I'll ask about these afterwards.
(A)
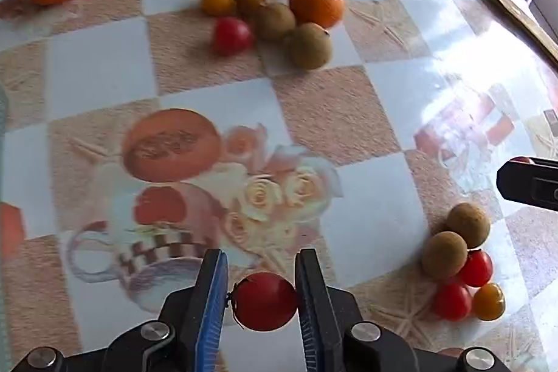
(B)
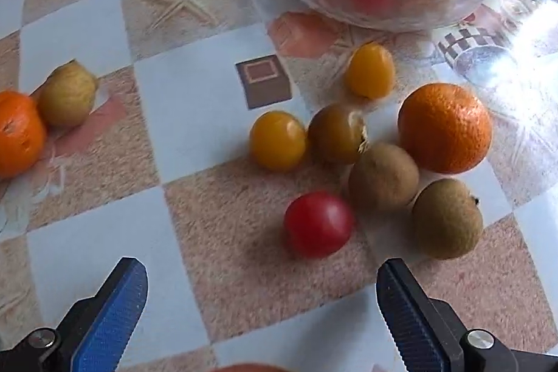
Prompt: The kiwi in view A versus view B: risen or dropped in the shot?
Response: risen

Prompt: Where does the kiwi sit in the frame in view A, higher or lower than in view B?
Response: higher

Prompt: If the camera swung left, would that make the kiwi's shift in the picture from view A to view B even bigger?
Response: yes

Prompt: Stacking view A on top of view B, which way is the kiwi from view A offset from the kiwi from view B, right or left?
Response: left

